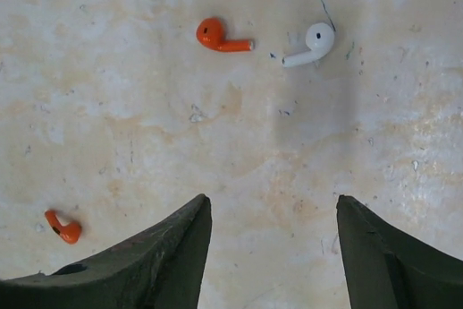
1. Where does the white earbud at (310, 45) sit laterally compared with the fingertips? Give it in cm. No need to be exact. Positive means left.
-2
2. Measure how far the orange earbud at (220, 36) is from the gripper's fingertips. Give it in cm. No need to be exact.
10
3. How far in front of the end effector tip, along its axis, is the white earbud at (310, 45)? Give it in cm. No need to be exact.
9
